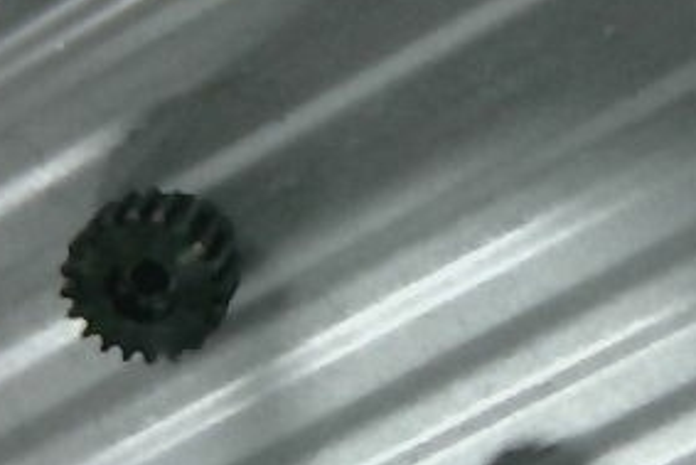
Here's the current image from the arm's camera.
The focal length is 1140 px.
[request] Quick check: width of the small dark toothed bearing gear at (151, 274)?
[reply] 22mm
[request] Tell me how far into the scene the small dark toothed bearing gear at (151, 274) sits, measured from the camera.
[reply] 150mm
